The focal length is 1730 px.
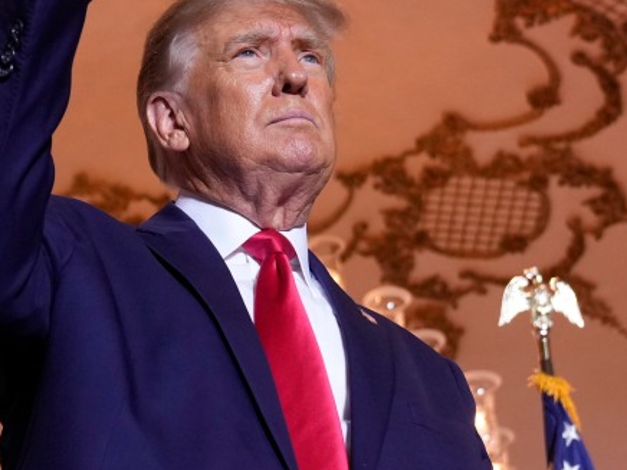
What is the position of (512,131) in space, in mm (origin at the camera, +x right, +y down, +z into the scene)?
(666, -346, 5753)

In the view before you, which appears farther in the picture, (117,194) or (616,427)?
(616,427)

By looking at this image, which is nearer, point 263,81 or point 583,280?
point 263,81

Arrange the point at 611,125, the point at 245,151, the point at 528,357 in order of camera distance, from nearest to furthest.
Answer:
the point at 245,151 → the point at 611,125 → the point at 528,357

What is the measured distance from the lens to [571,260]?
628cm

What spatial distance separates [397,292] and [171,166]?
10.3ft

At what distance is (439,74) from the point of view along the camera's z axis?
18.0 ft

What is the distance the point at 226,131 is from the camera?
1968mm

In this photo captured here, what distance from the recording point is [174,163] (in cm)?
205

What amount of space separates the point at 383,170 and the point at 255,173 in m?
3.99

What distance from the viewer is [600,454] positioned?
7.31m

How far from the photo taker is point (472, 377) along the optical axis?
17.0 ft

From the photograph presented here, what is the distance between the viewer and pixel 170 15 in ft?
6.98

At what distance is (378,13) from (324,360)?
3.48 meters

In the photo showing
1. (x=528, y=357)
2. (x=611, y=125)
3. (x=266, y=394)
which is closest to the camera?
(x=266, y=394)

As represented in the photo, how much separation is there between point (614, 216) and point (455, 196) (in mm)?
584

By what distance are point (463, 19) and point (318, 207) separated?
1.11 metres

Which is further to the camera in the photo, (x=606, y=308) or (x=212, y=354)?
(x=606, y=308)

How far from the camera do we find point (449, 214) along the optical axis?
6.10 metres

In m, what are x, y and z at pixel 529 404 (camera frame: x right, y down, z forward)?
(0.87, 0.68, 6.95)

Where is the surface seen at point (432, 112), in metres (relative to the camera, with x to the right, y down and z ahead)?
(0.39, -0.40, 5.66)

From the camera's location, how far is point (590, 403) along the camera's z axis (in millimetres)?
6998

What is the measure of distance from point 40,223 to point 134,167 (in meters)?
4.28
